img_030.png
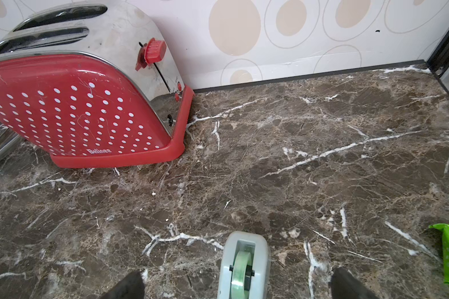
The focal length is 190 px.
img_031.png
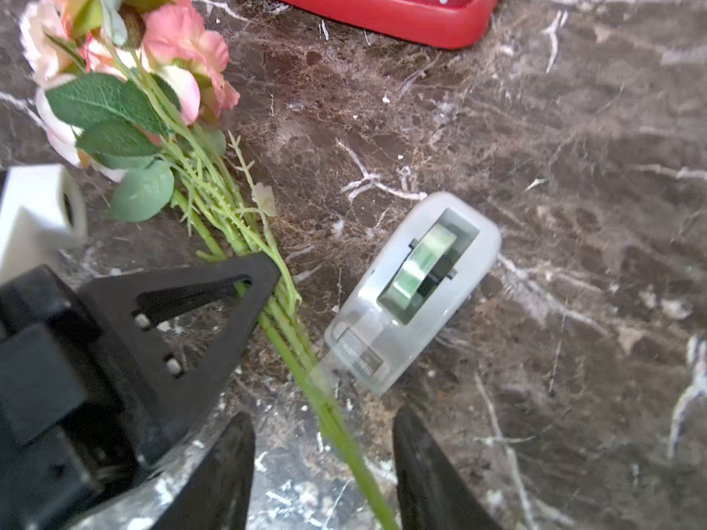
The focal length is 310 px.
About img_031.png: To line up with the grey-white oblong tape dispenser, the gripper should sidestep right.
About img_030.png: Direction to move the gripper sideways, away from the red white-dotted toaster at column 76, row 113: right.
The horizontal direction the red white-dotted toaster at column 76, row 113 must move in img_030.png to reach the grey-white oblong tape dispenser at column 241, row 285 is right.
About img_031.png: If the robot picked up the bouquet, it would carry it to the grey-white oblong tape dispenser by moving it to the right in the frame.
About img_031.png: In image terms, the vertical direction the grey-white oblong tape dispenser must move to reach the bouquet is up.
